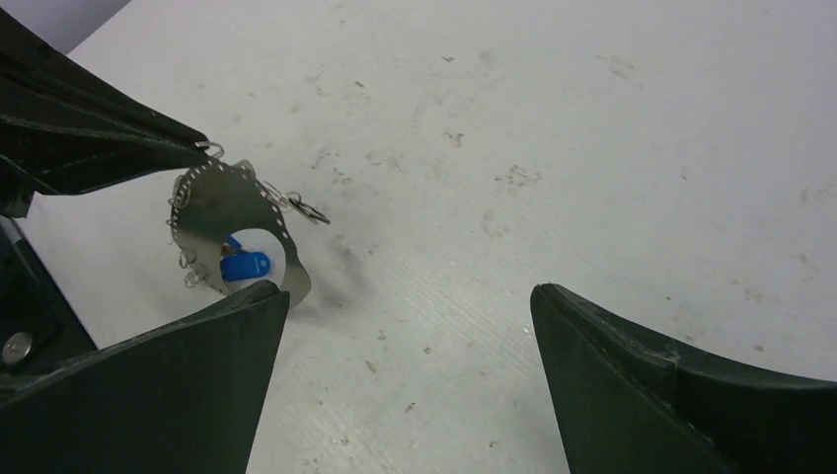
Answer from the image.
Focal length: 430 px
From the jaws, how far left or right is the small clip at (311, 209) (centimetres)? Left 9.1 centimetres
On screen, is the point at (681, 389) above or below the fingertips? Below
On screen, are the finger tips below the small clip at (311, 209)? Yes
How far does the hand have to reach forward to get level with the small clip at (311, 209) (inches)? 7.3 inches
